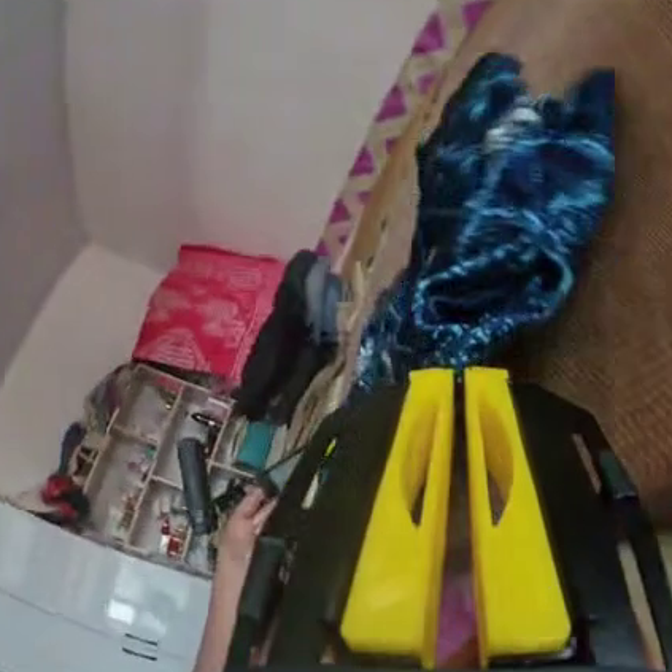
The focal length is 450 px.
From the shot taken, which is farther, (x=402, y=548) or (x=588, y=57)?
(x=588, y=57)

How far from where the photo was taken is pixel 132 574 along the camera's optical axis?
2134 millimetres

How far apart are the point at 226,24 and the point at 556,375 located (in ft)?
7.740

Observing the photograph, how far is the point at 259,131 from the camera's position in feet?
7.741

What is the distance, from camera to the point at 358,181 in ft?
7.934

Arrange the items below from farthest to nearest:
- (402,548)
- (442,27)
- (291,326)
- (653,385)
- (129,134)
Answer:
(129,134), (442,27), (291,326), (653,385), (402,548)

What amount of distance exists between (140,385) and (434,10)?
2.894m

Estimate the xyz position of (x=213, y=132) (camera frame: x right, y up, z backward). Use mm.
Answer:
(-737, 1135, -2447)

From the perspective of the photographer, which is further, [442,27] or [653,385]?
[442,27]

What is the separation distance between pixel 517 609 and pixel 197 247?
349.4 cm

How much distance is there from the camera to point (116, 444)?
2.928 metres

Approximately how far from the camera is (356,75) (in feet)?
6.369

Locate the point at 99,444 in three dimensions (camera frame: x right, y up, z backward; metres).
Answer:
(-1.611, -0.668, -2.828)

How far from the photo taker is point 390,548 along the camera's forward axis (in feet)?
0.229

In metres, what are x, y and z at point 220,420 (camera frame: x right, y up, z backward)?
(-0.817, -0.561, -3.097)

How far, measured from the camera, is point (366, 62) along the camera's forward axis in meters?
1.872

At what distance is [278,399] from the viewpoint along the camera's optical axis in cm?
92.5

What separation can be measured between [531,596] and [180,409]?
3.285 metres

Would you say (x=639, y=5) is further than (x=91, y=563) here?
No

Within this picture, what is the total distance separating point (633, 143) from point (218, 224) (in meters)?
3.102

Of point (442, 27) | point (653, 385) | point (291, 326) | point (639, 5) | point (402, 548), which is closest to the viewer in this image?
point (402, 548)

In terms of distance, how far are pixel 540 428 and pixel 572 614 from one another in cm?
4.2

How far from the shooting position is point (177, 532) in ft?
8.803
